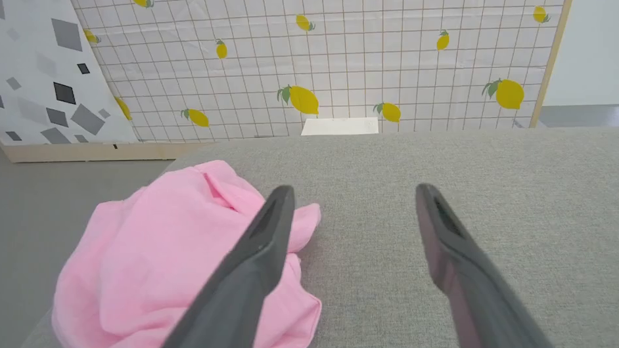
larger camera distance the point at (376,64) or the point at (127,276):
the point at (376,64)
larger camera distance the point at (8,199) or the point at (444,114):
the point at (8,199)
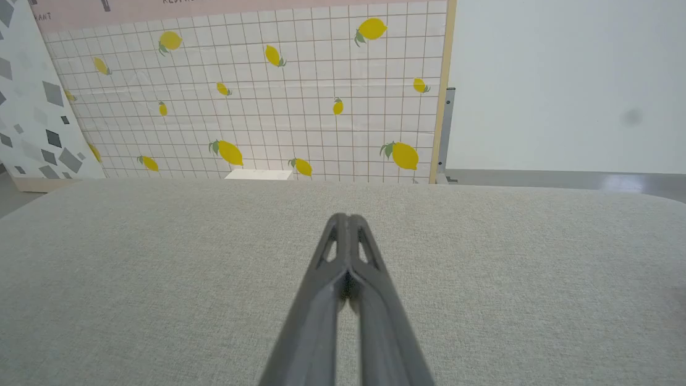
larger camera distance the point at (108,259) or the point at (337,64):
the point at (337,64)
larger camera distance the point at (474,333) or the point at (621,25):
the point at (621,25)
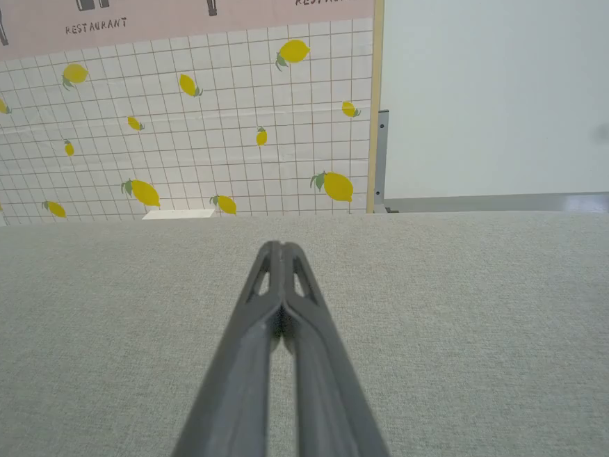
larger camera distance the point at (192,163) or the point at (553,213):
the point at (192,163)
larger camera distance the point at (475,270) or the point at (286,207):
the point at (286,207)
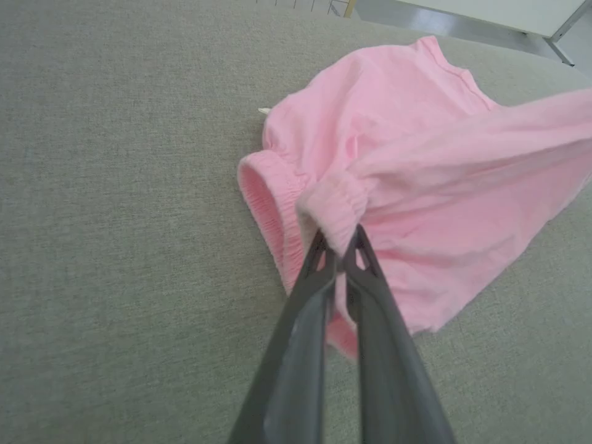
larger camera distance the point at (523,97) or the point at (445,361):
the point at (523,97)
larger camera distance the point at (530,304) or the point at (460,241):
the point at (530,304)
